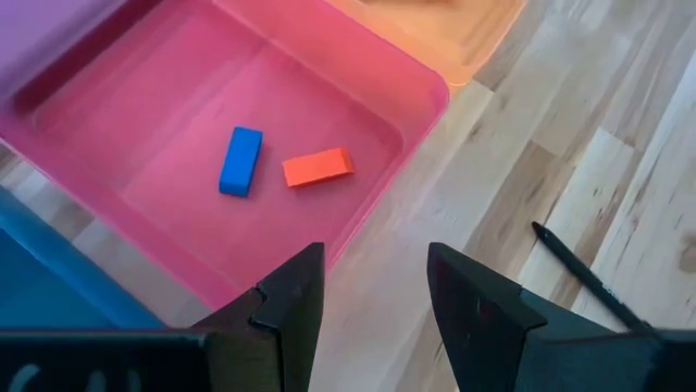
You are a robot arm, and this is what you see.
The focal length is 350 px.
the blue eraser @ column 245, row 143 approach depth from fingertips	15.8 centimetres
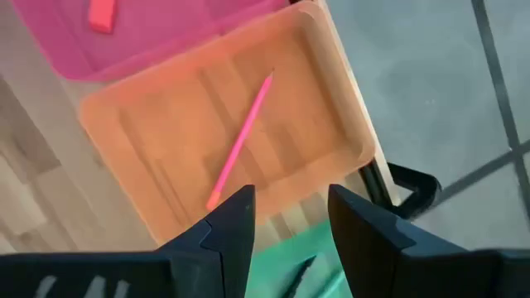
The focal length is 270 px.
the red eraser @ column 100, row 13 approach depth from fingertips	22.1 centimetres
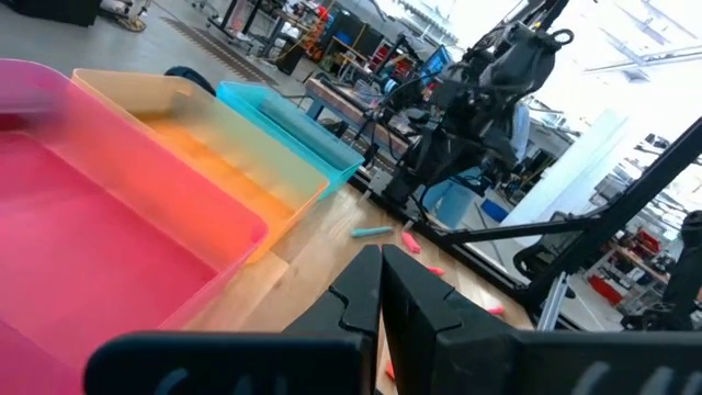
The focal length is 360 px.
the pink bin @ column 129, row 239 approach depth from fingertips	17.2 centimetres
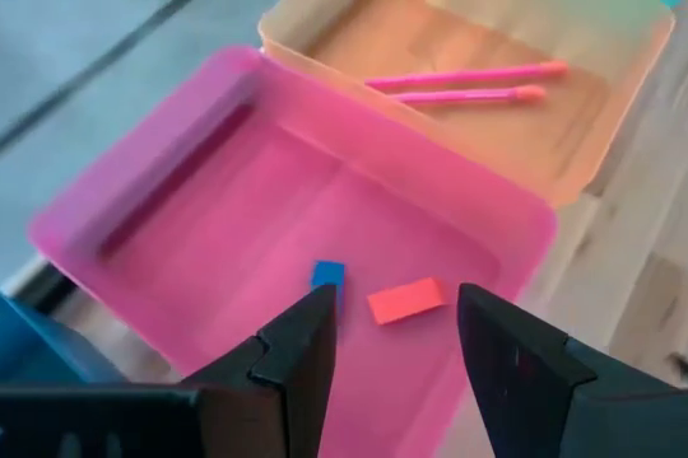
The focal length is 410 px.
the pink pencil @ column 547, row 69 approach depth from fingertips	28.6 centimetres
